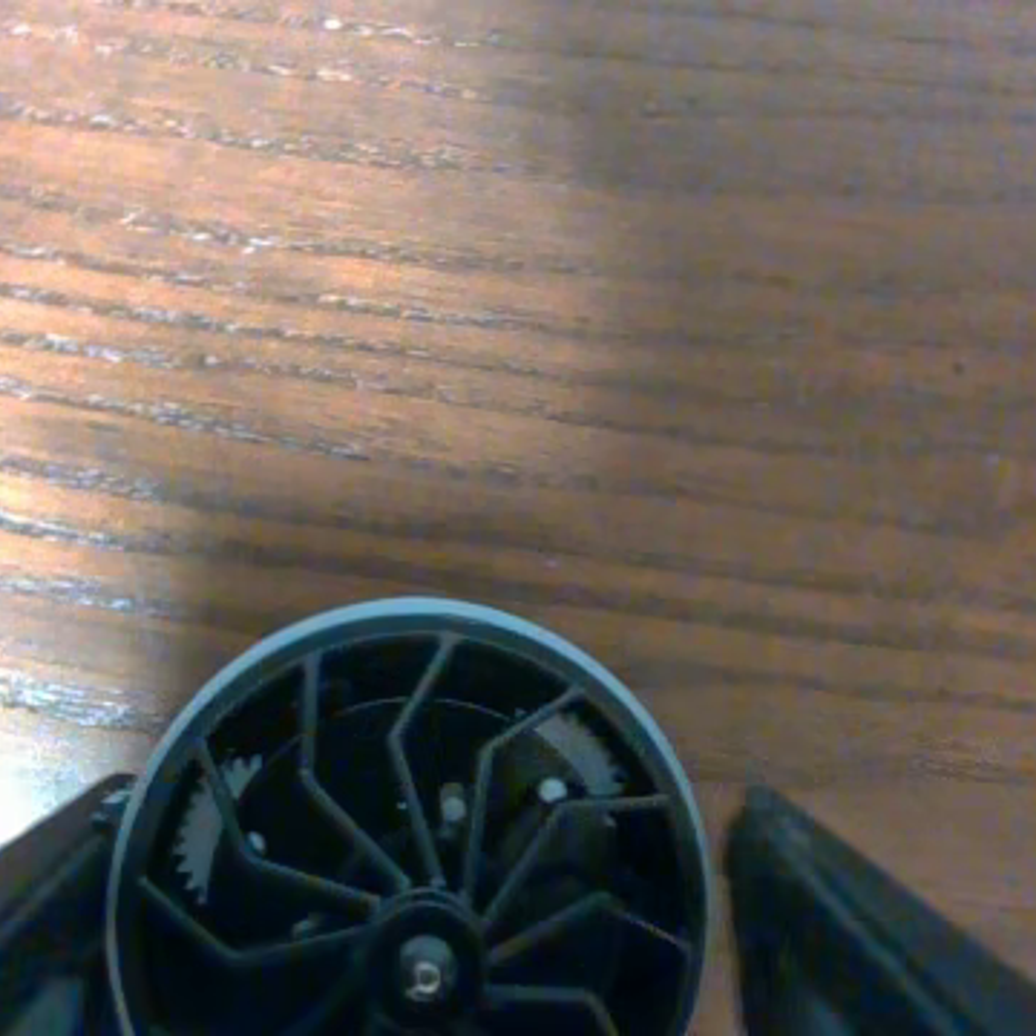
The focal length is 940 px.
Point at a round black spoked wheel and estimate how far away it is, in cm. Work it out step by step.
Pixel: (410, 859)
Opposite edges: (125, 817), (697, 817)
Span in pixels = 697 - 125 = 572 px
True span ≈ 4.9 cm
Distance = focal length · true span / span in pixels = 940 · 4.9 / 572 = 8.1 cm
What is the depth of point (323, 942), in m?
0.075
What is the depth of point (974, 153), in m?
0.115
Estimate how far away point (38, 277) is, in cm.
10.6
